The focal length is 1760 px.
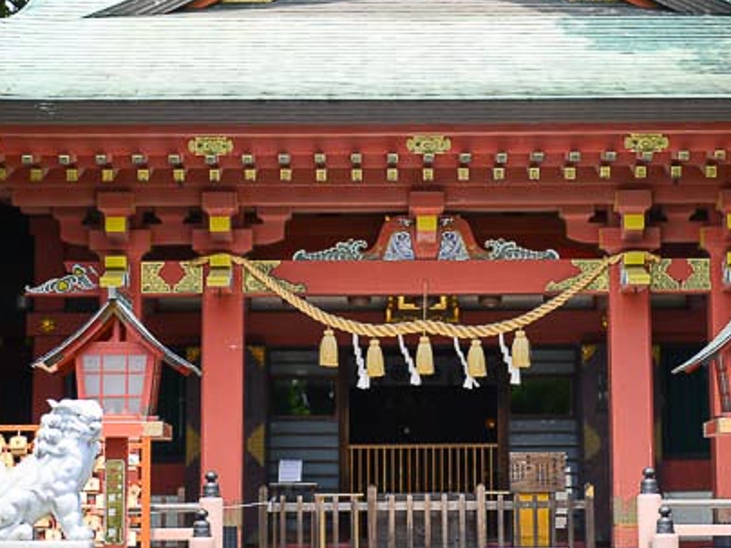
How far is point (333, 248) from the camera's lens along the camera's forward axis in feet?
51.9

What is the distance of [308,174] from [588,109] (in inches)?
105

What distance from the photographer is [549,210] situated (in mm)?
16012

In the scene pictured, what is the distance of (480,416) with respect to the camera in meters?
18.7

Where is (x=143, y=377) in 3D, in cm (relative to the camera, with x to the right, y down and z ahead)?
(-166, 77, 1321)

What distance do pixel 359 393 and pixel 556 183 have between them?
387 centimetres

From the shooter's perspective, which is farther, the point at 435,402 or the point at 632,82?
the point at 435,402

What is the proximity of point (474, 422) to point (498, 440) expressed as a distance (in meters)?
1.12

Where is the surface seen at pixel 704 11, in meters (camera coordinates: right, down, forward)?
(3.30, -2.55, 16.92)

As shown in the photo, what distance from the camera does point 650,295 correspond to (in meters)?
16.3

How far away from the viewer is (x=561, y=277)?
1571cm

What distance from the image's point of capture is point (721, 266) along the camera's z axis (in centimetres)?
1560

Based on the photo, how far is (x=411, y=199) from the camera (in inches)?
619

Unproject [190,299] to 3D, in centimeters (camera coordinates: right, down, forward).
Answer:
(-163, 23, 1647)

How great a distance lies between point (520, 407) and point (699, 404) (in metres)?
1.76

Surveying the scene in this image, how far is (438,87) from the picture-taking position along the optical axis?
14.9m

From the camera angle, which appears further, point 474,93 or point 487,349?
point 487,349

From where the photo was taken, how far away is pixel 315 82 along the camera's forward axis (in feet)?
49.7

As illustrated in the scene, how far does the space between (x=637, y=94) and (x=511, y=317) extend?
132 inches

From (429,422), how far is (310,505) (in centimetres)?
483

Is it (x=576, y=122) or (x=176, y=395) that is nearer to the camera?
(x=576, y=122)
